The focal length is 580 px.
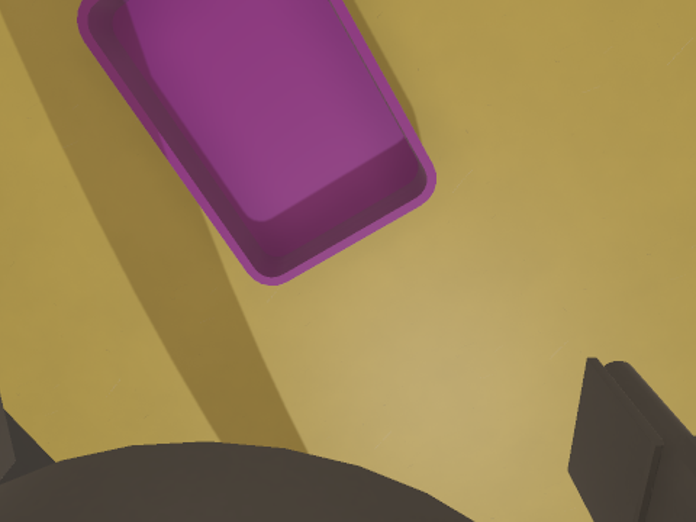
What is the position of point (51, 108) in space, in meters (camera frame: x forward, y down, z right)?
(0.411, -0.110, -0.212)

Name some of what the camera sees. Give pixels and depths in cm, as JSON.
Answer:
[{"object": "tray", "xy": [266, 121], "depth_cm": 41.5}]

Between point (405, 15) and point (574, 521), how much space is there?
1.543 ft

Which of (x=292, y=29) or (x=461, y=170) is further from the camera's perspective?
(x=461, y=170)

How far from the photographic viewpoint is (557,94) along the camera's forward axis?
0.417 meters

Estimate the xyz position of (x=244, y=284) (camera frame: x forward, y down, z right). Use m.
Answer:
(0.462, 0.019, -0.083)

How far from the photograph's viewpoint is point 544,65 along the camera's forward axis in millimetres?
410

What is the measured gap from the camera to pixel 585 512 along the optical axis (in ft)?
1.801

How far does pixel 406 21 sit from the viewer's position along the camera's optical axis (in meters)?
0.398

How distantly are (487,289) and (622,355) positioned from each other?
13.1 centimetres

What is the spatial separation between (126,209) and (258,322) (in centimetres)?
13.5

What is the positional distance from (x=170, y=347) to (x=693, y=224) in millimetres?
423

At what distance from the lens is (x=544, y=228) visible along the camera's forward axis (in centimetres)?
45.2

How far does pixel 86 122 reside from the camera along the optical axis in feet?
1.362

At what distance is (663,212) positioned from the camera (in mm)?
449

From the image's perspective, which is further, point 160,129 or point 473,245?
point 473,245

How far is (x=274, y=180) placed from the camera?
43.0 cm
